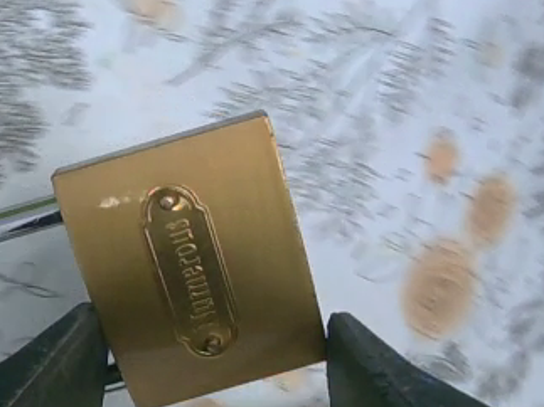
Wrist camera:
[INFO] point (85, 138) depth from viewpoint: 19 centimetres
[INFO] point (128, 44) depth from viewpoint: 19 centimetres
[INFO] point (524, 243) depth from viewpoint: 30 centimetres
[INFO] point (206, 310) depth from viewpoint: 13 centimetres
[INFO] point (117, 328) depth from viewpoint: 13 centimetres
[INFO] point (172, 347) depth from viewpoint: 14 centimetres
